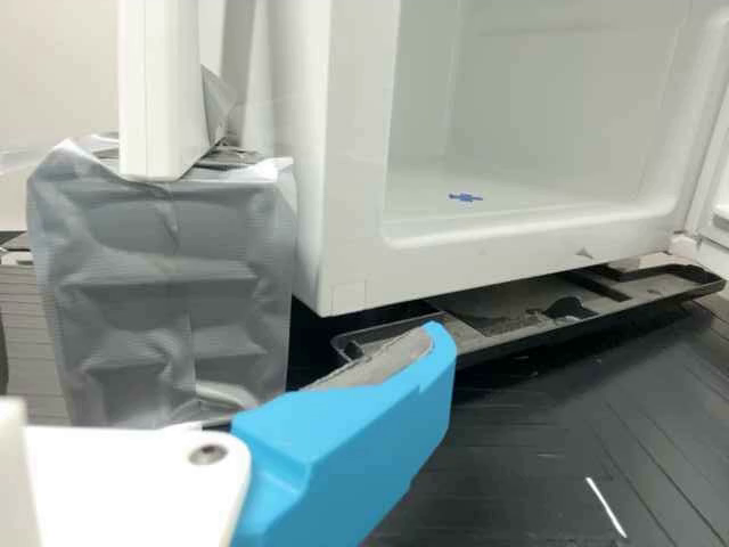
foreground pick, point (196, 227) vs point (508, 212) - Point (196, 227)
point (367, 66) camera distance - 21.4 cm
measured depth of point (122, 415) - 21.5 cm
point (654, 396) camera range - 26.8 cm
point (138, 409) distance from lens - 21.6 cm
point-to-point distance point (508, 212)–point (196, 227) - 21.7 cm
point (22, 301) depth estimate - 34.6 cm
